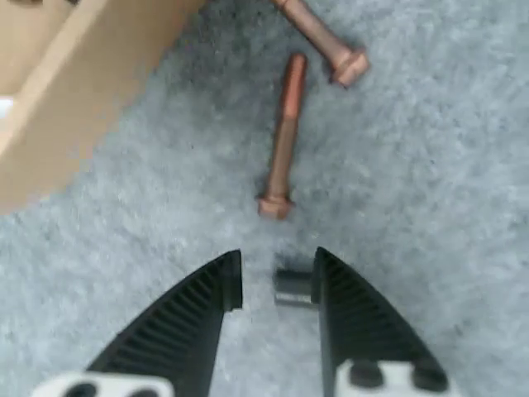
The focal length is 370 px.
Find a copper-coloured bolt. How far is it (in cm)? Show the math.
Location: (283, 136)
Edge pixels: (273, 218), (291, 53)
Apparent size = √((291 - 273)² + (218 - 53)²) = 166 px
Physical size ≈ 7.6 cm
Distance = focal length × physical size / apparent size = 370 × 7.6 / 166 = 16.9 cm
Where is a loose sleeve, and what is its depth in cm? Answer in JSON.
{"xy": [291, 288], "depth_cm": 18.5}
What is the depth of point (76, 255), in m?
0.209
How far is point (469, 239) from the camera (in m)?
0.187
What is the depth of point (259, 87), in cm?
18.0
